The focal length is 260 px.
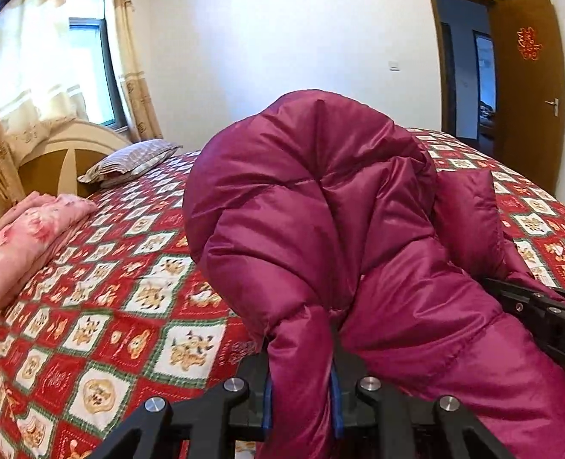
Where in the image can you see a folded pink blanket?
(23,244)

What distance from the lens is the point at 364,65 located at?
72.28 inches

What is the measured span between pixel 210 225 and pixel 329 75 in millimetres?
2257

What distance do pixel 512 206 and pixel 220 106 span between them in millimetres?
2230

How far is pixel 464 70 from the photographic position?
9.110ft

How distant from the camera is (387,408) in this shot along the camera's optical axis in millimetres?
58

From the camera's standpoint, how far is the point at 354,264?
132mm

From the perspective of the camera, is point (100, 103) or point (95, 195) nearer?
point (95, 195)

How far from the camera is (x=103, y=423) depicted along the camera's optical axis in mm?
165

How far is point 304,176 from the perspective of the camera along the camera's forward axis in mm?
129

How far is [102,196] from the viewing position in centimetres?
109.9

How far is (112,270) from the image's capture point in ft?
1.422

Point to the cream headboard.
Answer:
[68, 173]

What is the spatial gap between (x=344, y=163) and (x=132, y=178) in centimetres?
132.5

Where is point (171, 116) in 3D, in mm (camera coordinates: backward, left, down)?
(-2097, 1017, -1055)

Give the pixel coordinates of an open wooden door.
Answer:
(527, 90)

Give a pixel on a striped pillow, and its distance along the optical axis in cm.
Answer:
[130, 165], 117.1 cm

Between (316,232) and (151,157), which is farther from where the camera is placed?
(151,157)

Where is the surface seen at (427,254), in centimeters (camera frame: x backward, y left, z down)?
(-12.8, -7.9, 1.2)

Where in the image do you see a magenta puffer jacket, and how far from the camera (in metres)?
[318, 209], 0.126 metres

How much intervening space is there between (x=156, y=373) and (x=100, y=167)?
4.446ft

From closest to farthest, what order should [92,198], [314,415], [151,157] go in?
[314,415] → [92,198] → [151,157]
